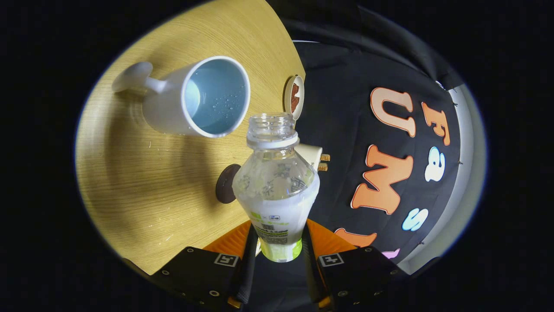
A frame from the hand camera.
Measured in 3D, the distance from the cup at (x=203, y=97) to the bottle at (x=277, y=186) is 16.5 centimeters.
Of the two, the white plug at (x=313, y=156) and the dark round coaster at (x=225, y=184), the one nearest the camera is the dark round coaster.
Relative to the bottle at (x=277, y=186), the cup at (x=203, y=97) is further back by 6.8 centimeters.
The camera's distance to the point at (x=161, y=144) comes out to 13.3 centimeters.
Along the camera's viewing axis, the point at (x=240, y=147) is 33.3 centimeters out.
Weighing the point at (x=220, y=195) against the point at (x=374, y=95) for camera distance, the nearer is the point at (x=220, y=195).
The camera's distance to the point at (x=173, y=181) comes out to 16.4 centimeters.
